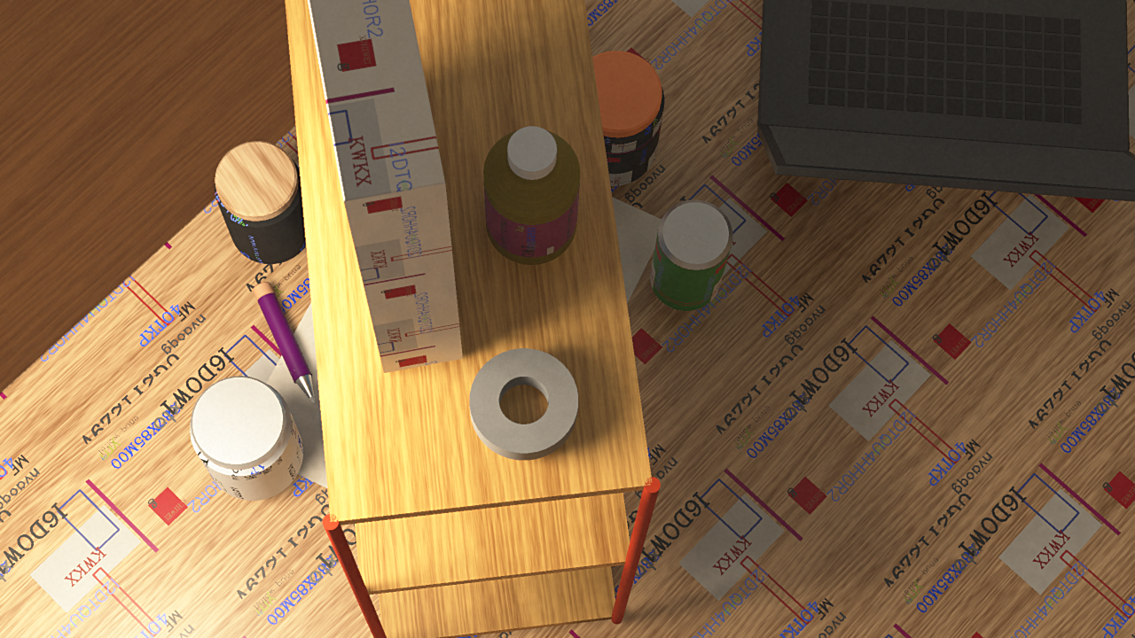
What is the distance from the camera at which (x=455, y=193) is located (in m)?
1.322

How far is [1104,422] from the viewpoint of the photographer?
1809 millimetres

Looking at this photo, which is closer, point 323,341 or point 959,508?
point 323,341

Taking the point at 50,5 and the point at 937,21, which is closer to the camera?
the point at 937,21

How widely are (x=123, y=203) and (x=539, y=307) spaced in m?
1.532

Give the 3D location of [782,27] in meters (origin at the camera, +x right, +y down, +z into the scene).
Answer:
(0.209, -0.284, 1.915)

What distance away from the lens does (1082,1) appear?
6.335 ft

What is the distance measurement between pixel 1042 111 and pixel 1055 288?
17.7cm

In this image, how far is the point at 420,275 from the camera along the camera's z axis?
1.120m

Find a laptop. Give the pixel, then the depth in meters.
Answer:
[950,94], 1.895 meters

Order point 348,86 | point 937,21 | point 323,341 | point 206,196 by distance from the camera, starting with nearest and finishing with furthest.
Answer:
1. point 348,86
2. point 323,341
3. point 937,21
4. point 206,196

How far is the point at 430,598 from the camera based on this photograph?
1.731m

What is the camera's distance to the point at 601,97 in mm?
1763

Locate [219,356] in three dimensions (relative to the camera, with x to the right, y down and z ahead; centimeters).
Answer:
(-32.0, 3.5, 181.0)

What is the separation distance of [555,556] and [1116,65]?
2.639ft

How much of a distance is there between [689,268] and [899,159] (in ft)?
0.693

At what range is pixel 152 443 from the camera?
1783mm

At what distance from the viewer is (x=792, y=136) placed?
5.966ft
